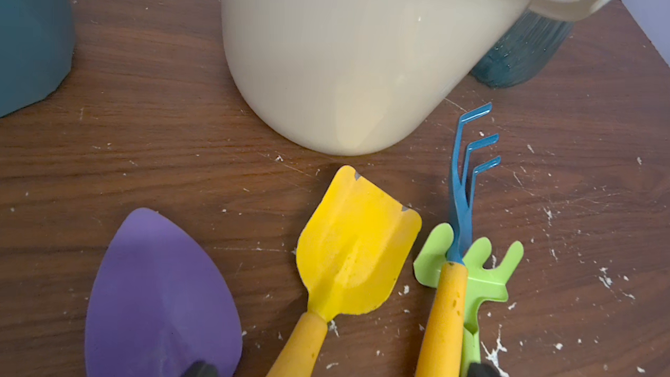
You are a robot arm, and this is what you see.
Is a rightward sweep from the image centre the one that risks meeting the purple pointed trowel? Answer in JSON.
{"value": "no"}
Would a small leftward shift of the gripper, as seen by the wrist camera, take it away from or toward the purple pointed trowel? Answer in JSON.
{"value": "toward"}
